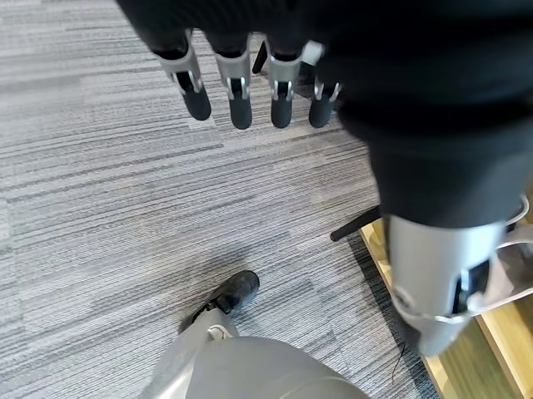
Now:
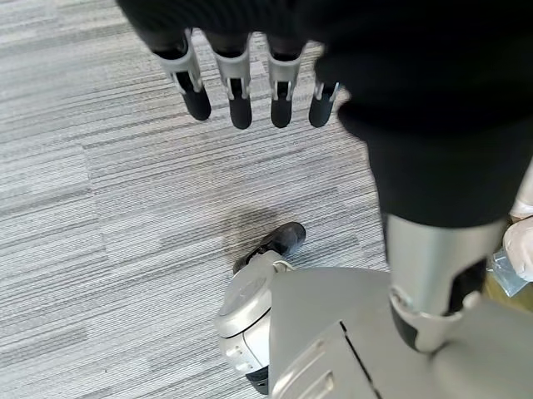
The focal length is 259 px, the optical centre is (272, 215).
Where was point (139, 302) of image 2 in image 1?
[62, 381]
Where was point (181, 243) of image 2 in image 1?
[116, 305]
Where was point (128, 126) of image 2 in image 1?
[62, 177]
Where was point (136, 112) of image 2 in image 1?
[74, 163]
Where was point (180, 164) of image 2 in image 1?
[120, 215]
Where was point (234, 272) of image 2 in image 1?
[179, 333]
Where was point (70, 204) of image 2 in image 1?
out of view
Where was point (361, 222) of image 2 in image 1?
[314, 265]
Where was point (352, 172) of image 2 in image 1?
[303, 216]
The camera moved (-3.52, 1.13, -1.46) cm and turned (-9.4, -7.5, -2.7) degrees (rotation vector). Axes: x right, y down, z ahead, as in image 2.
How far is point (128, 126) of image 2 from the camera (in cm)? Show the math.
Match in image 1: (62, 177)
Lens distortion: small
With the camera's turn undone = (62, 177) rotated by (9.4, 7.5, 2.7) degrees = (109, 129)
Parallax in x = 109 - 128 = -19 px
Pixels from centre = 109 - 272 = -163 px
Depth = (focal length * move right - pixels from centre * move ahead) / parallax = (259 * (-3.52) - (-163) * (-1.46)) / (-19) = (-911.68 - 237.98) / (-19) = -1149.66 / (-19) = 60.5 cm
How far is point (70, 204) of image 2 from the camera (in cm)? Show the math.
Match in image 1: out of view, so can't triangulate
Estimated depth ~ 56.9 cm
